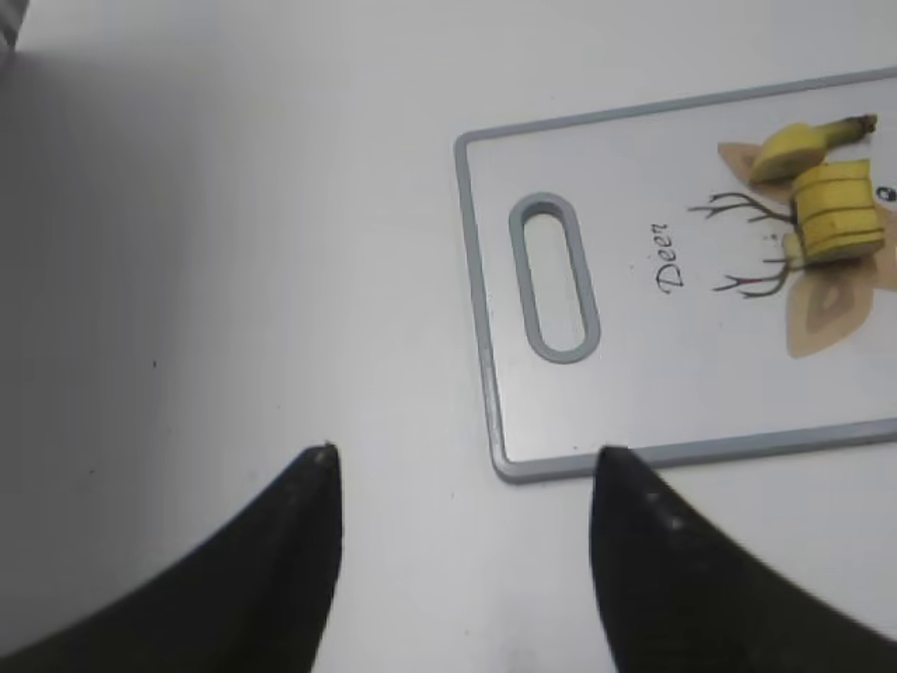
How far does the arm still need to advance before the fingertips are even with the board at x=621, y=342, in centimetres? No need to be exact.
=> ~24 centimetres
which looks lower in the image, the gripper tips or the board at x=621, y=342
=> The gripper tips
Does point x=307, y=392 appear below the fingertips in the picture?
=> No
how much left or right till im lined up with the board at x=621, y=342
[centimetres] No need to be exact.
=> Right by 9 centimetres
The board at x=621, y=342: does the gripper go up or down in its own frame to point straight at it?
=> Down
